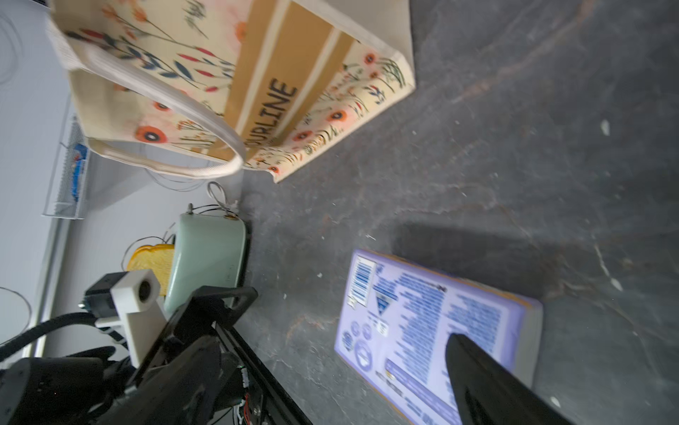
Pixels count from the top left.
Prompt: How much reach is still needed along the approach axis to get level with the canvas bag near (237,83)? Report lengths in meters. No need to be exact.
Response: 0.21 m ahead.

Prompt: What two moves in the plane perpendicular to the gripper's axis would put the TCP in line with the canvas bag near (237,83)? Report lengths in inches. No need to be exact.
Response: Move the gripper 4 in left and 4 in up.

